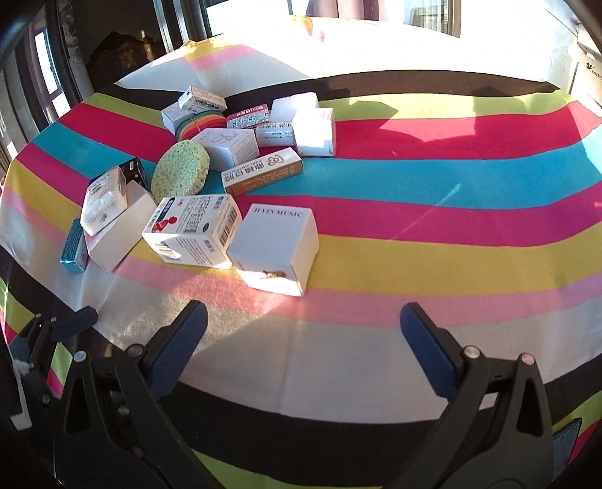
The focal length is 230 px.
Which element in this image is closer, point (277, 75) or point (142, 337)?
point (142, 337)

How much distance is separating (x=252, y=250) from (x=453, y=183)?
7.63 inches

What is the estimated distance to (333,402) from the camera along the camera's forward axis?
3.96 inches

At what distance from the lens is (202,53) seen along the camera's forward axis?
9.56 inches

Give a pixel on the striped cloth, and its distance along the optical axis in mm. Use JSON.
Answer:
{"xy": [451, 225], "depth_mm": 163}

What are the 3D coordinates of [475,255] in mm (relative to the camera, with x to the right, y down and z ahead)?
(132, 15, 143)

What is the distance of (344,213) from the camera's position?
183 mm

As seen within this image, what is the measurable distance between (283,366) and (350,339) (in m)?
0.042

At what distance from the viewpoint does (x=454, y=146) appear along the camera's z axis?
8.08 inches

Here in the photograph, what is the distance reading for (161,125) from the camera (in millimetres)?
294

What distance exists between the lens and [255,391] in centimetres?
10.8

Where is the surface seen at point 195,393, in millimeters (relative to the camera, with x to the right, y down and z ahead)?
(-67, 97, 106)

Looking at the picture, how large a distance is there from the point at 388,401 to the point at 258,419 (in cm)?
7.2

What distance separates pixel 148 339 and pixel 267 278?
10.5 centimetres

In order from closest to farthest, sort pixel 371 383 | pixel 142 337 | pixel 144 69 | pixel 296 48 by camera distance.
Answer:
pixel 371 383 < pixel 142 337 < pixel 296 48 < pixel 144 69

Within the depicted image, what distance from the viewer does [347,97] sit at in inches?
10.33

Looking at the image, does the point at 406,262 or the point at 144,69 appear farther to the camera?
the point at 144,69

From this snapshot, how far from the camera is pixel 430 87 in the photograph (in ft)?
0.726
